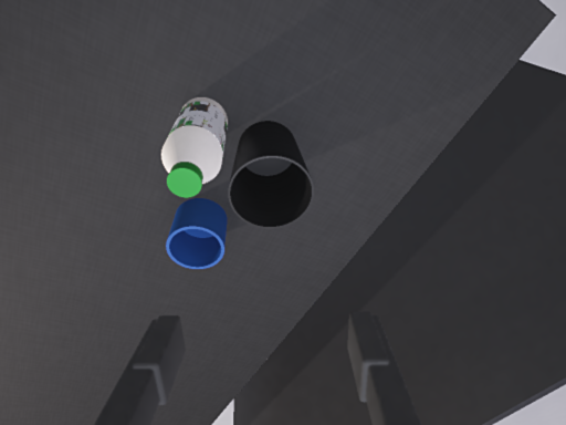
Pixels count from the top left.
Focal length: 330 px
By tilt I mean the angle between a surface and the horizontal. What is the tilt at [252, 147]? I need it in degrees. 87
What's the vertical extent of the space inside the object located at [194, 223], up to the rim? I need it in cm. 6.4
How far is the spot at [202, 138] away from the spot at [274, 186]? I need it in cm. 14.7
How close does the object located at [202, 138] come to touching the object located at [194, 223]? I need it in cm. 8.8
